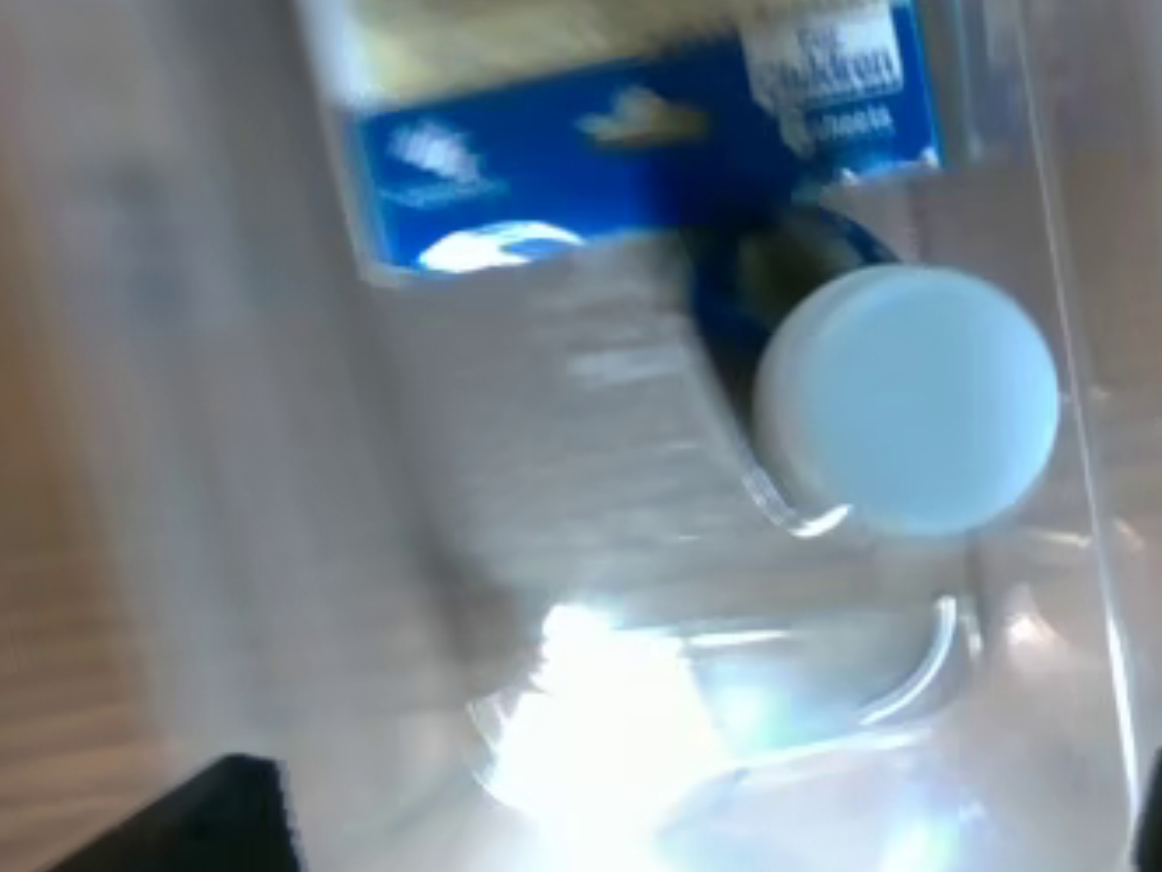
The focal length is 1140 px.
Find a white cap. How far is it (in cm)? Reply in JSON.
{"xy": [908, 383], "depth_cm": 12.0}
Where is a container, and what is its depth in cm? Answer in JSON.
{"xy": [715, 758], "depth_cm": 24.6}
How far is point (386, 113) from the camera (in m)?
0.19
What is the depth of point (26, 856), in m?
0.24
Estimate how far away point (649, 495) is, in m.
0.24
